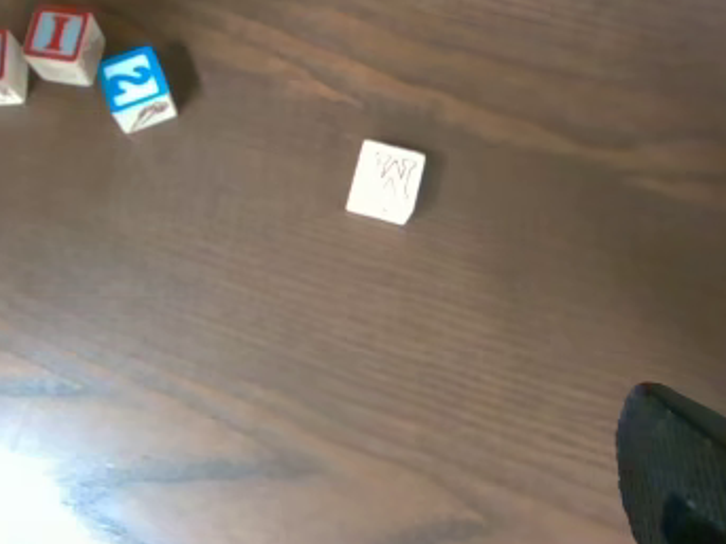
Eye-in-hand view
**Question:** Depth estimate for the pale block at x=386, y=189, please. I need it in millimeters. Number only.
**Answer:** 324

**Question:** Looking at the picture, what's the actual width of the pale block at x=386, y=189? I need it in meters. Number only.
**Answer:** 0.030

